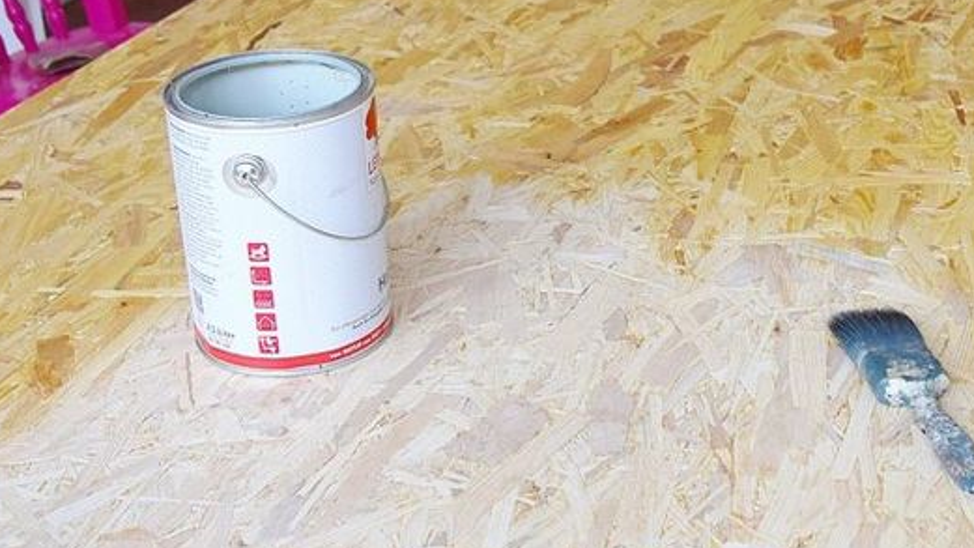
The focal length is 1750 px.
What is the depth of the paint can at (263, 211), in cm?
106.8
